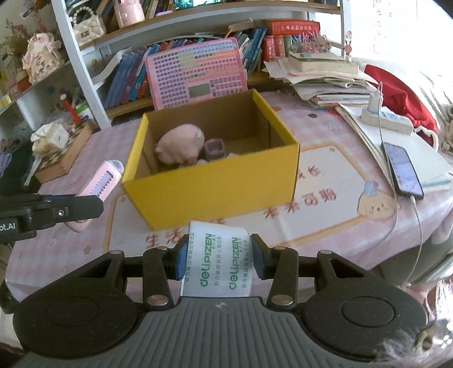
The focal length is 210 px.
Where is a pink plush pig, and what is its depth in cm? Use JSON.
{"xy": [181, 145], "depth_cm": 39.0}
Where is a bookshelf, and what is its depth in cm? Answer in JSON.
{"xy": [208, 14], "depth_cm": 56.0}
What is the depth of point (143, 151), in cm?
36.3
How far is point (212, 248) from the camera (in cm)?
12.2
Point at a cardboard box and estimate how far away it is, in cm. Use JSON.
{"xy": [257, 179], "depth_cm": 28.8}
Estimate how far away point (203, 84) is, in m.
0.638
